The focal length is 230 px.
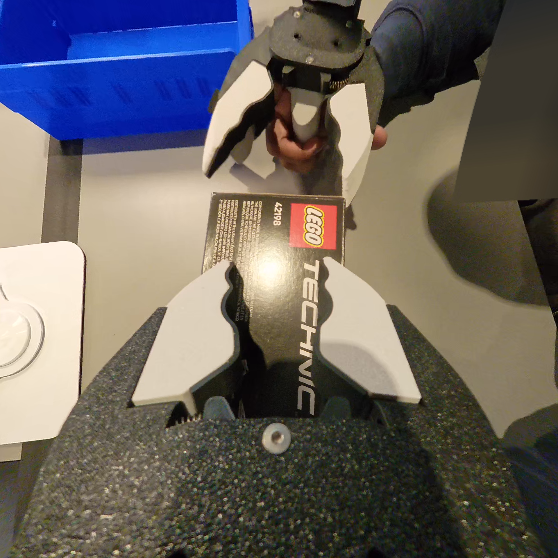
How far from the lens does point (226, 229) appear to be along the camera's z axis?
153 millimetres

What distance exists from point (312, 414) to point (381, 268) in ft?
0.692

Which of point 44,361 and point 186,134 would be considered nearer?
point 44,361

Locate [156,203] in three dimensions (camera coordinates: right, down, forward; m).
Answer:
(-0.163, -0.100, 0.311)

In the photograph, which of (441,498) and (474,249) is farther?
(474,249)

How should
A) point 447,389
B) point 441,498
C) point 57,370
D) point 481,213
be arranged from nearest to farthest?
point 441,498
point 447,389
point 57,370
point 481,213

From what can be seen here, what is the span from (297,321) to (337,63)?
0.617 ft

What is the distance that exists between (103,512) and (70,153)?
0.443 metres

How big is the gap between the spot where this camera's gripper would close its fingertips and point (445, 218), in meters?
0.272

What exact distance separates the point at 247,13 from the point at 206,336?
42.4 centimetres

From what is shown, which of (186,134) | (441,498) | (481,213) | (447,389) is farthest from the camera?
(186,134)

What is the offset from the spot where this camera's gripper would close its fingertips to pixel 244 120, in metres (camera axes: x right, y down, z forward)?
(-0.025, -0.110, 0.033)

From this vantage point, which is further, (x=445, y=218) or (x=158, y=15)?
(x=158, y=15)

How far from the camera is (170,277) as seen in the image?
11.49 inches

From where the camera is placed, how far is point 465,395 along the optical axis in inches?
2.42

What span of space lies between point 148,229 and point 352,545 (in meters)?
0.340

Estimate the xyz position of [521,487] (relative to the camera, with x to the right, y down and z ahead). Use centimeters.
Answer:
(18.4, 15.8, 17.8)

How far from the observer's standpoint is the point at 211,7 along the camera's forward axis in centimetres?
34.6

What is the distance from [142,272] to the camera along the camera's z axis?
294mm

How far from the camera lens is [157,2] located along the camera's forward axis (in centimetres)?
33.8

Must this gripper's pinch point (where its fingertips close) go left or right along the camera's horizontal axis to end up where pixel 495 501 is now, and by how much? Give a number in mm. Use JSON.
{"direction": "right", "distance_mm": 42}

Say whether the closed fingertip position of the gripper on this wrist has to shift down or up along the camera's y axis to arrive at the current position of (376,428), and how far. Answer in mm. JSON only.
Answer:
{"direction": "down", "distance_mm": 42}

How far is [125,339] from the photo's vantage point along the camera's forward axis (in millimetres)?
278

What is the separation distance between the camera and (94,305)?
28.6cm

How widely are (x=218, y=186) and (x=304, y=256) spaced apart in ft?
0.728

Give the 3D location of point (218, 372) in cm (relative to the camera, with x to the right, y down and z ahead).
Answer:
(-1.8, 2.7, 6.7)

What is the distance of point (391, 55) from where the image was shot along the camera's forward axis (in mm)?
261
